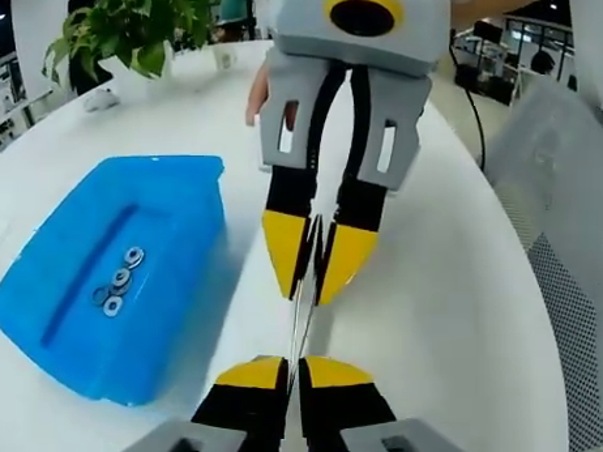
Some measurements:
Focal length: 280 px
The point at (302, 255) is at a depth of 13.5 centimeters.
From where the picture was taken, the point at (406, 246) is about 20.0 centimeters away.
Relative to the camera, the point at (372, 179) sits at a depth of 12.4 centimeters.
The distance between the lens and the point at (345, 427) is 5.7 centimeters.
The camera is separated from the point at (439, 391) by 12.0 centimeters.
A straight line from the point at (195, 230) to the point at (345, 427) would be 13.8 centimeters long.
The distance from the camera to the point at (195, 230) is 16.0 centimeters.
